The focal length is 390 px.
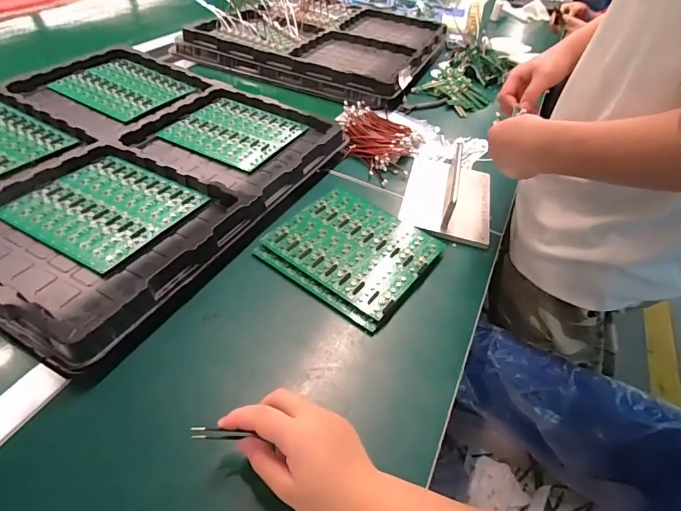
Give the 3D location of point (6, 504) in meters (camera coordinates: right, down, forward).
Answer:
(-0.283, 0.210, 0.339)

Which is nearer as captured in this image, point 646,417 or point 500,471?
point 646,417

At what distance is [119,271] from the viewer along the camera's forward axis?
0.45 meters

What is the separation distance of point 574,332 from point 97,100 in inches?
34.91

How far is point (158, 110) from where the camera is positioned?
711 millimetres

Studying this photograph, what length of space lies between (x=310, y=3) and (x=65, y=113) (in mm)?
764

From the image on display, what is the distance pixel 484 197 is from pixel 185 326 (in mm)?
506

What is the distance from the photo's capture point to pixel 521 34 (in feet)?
4.98

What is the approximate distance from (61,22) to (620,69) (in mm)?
1660

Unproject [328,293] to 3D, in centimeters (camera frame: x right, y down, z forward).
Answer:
(-1.4, 4.6, 49.0)

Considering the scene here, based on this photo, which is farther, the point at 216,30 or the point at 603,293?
the point at 216,30

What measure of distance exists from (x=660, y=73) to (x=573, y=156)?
0.10 metres

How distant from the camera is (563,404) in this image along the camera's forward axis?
62.9cm

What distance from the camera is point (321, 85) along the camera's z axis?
87.4 cm

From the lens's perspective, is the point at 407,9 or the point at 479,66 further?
the point at 407,9

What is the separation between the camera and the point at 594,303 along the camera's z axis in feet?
1.70

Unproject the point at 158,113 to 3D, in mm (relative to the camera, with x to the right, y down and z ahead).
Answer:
(-317, -247, 693)

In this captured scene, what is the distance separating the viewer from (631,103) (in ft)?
1.29

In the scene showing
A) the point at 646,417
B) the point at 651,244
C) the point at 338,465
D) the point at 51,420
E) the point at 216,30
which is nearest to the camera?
the point at 338,465

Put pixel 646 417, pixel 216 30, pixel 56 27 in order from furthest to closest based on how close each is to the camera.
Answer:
pixel 56 27 > pixel 216 30 > pixel 646 417

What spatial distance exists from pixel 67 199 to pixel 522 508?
2.916ft

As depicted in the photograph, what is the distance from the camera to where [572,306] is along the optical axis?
553 mm

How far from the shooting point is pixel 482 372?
2.271ft
